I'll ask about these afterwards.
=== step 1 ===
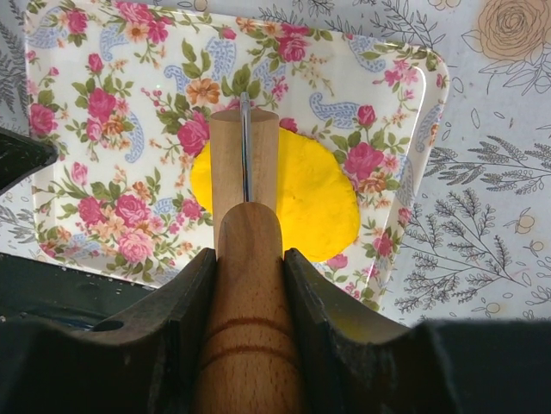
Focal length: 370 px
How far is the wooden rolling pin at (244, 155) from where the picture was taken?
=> 19.8 cm
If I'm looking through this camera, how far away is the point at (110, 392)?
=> 5.0 cm
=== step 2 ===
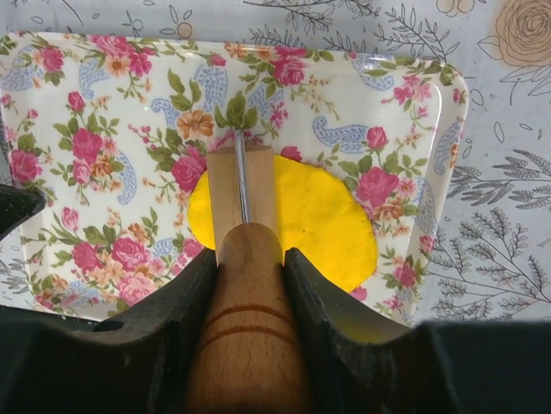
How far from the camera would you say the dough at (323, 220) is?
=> 24.4 cm
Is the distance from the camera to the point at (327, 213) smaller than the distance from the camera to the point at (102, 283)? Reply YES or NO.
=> YES
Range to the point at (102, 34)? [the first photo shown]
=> 26.7 cm
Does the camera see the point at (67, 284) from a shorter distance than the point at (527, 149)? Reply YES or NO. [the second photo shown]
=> NO
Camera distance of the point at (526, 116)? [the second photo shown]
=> 22.1 cm
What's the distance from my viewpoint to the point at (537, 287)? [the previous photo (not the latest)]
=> 27.7 cm
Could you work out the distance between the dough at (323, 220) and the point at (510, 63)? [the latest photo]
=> 13.6 cm
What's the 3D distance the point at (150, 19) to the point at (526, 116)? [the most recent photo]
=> 23.2 cm
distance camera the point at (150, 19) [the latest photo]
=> 23.0 cm
